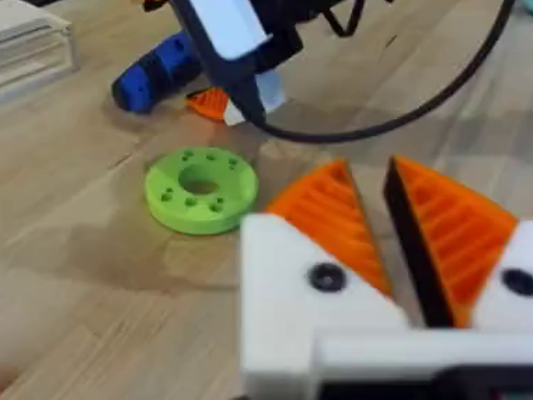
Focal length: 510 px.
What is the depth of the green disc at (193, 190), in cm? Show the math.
Real size ≈ 8.5 cm
Edge pixels: (146, 190), (257, 190)
Size in the image = 257 − 146 = 111 px
Depth = focal length × real size / size in the image = 510 × 8.5 / 111 = 39.1 cm
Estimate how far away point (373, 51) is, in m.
0.642
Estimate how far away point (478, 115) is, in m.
0.535
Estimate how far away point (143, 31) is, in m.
0.648
